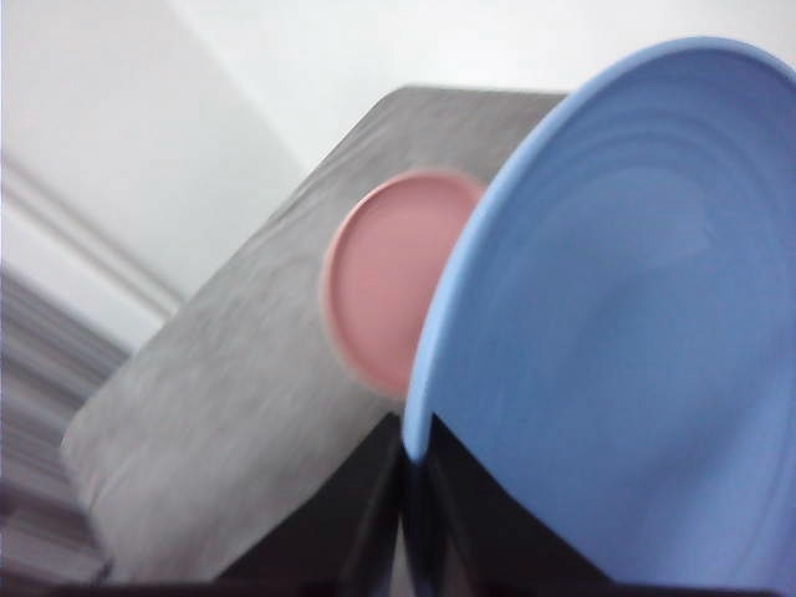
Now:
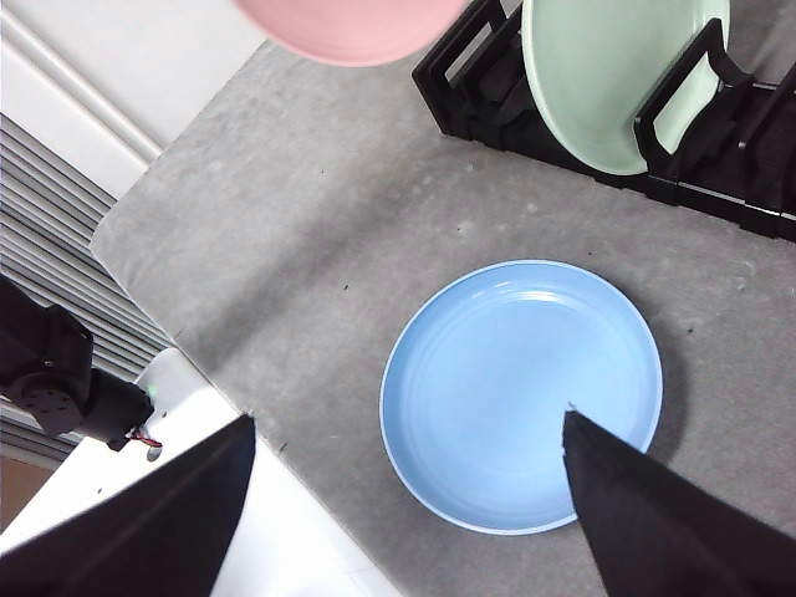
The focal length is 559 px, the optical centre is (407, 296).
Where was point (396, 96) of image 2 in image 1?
hidden
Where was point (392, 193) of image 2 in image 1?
hidden
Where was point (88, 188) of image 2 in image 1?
[88, 331]
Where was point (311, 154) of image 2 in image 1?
[285, 379]
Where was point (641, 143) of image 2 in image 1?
hidden
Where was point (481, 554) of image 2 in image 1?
out of view
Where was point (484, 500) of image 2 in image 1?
out of view
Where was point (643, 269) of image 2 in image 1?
out of view
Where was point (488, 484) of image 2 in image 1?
out of view
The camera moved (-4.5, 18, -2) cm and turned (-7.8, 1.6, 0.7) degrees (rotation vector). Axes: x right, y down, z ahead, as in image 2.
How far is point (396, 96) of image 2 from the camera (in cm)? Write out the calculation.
Match in image 1: hidden, so can't triangulate
Estimated depth: about 65.9 cm
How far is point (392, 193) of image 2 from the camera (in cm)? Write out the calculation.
Match in image 1: hidden, so can't triangulate
Estimated depth: about 57.8 cm
